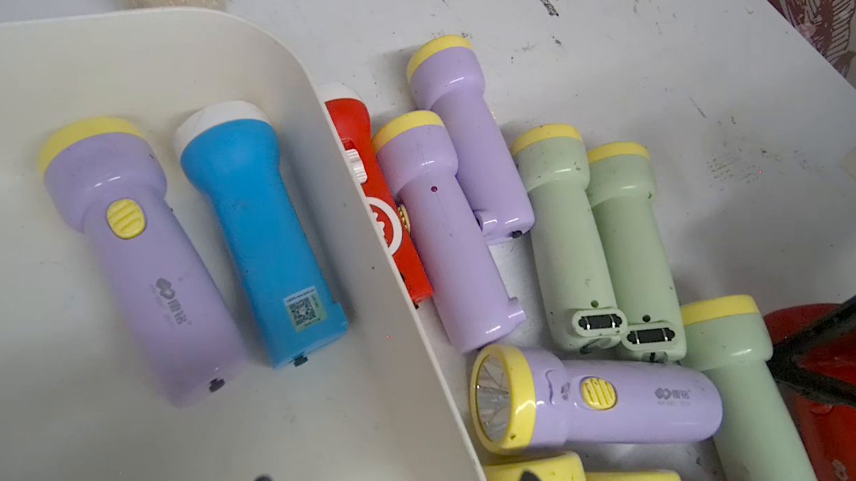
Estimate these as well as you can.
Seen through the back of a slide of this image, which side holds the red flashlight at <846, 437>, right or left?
left
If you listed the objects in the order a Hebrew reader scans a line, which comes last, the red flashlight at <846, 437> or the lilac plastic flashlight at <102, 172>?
the lilac plastic flashlight
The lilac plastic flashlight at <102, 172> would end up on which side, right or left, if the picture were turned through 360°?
left
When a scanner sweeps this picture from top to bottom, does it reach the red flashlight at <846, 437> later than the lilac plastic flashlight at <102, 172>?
yes
